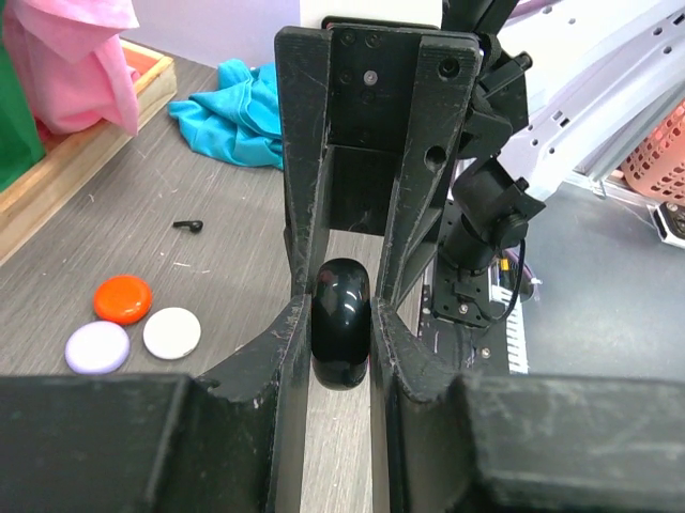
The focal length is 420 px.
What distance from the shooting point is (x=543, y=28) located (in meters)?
0.279

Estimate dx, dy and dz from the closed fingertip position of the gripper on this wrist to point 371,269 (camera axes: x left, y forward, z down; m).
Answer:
(-0.037, 0.352, -0.003)

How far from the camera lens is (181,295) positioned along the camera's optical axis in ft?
1.386

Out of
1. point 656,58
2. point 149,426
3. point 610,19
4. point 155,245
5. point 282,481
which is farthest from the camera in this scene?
point 155,245

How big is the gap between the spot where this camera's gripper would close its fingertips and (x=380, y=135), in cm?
7.7

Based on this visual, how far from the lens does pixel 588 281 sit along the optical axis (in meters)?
0.575

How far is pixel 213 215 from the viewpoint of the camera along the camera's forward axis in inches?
19.45

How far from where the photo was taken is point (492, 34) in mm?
242

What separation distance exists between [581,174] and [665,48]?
0.436 metres

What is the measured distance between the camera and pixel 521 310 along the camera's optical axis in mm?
516

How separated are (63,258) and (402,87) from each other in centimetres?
39.9

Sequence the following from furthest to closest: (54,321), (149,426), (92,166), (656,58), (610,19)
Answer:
(92,166) → (54,321) → (656,58) → (610,19) → (149,426)

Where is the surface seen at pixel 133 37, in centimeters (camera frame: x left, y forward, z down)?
(35.6, 70.4, -37.4)

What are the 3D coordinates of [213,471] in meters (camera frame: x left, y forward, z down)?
(0.015, 0.049, 0.025)

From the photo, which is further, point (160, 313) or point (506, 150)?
point (506, 150)

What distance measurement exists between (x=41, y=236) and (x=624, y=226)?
810mm

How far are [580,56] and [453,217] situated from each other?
0.296m

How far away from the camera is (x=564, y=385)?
0.034m

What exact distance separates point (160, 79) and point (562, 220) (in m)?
0.621

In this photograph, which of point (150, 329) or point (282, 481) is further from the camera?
point (150, 329)

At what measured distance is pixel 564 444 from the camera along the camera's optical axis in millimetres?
31

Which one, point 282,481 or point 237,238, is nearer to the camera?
point 282,481

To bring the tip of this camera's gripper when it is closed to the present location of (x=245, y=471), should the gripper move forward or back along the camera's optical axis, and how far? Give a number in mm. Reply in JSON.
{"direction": "back", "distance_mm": 90}

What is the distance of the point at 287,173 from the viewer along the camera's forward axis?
6.58 inches

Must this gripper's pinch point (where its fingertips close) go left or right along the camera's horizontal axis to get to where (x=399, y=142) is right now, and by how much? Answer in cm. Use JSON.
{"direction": "right", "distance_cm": 2.6}

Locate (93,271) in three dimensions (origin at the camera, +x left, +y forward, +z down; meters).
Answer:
(0.248, 0.415, 0.014)

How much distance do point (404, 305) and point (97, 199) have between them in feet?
1.201
